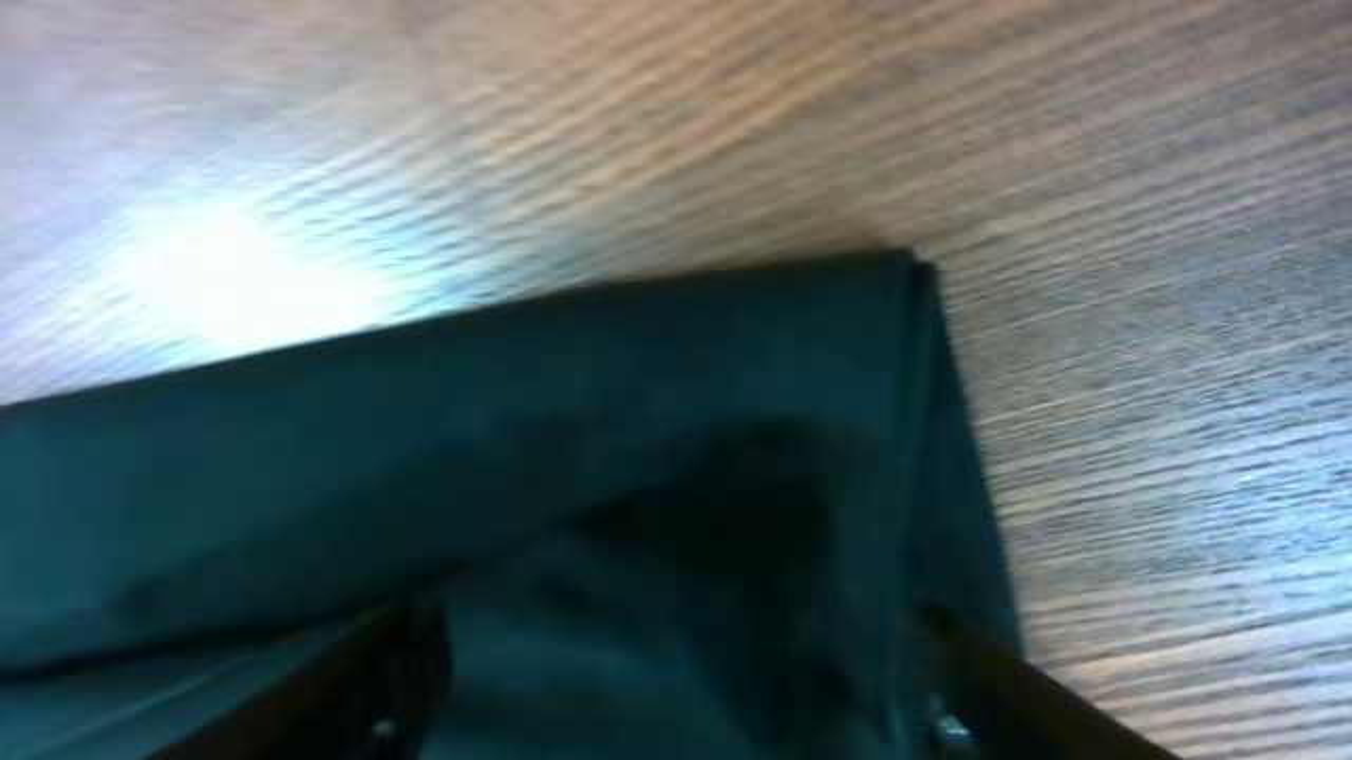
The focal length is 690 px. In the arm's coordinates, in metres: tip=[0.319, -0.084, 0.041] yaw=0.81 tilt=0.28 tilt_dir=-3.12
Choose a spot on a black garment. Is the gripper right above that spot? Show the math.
Black garment: at (649, 465)
Going straight down, the gripper lands at: (717, 493)
Offset right in the image ≈ -0.014 m
Offset up in the image ≈ 0.005 m
Image right, in the arm's axes = (cos(yaw), sin(yaw)) = (cos(0.81), sin(0.81)) = (0.689, 0.724)
Image up, in the arm's axes = (-sin(yaw), cos(yaw)) = (-0.724, 0.689)
Move = offset right × image right + offset up × image up = -0.014 × (0.689, 0.724) + 0.005 × (-0.724, 0.689) = (-0.013, -0.007) m
Goal = tip + move = (0.319, -0.084) + (-0.013, -0.007) = (0.306, -0.091) m
Length of the move = √((-0.013)² + (-0.007)²) = 0.015 m
Lined up (within 0.02 m)? 0.015 < 0.02, so yes
